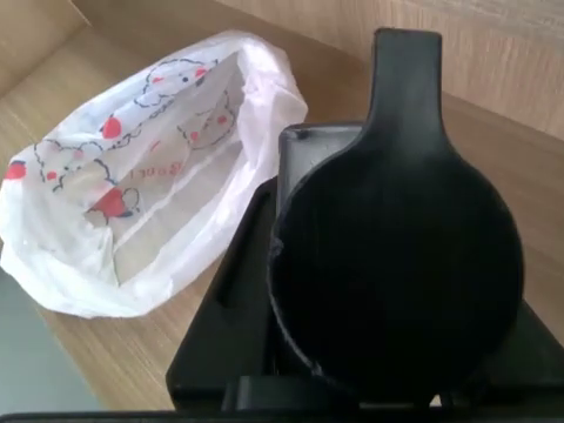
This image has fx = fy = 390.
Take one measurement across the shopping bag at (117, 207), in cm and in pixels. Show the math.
True size ~ 33.9 cm
Opposite edges: (19, 282), (292, 75)
Size in pixels = sqrt((292 - 19)**2 + (282 - 75)**2) = 343 px
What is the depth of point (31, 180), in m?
0.381
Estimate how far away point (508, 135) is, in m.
0.392
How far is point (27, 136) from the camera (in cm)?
57.5
